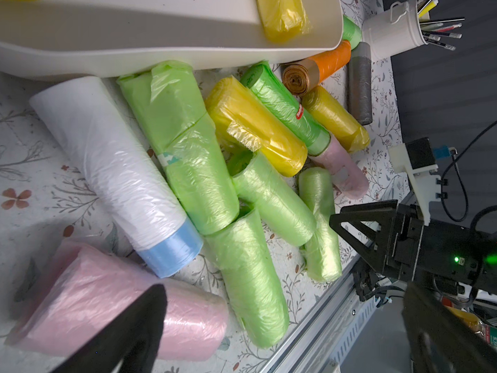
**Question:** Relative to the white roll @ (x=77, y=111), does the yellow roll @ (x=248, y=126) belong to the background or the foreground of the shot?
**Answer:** The background.

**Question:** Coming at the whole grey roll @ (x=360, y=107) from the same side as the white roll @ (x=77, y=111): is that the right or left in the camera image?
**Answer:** Left.

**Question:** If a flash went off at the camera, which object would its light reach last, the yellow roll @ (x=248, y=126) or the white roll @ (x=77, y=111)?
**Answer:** The yellow roll.

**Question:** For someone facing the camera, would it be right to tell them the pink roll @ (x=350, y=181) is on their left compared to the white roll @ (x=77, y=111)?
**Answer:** Yes.

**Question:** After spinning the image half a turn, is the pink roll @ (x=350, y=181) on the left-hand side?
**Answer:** Yes.

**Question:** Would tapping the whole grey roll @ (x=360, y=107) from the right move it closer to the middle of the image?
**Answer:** Yes.

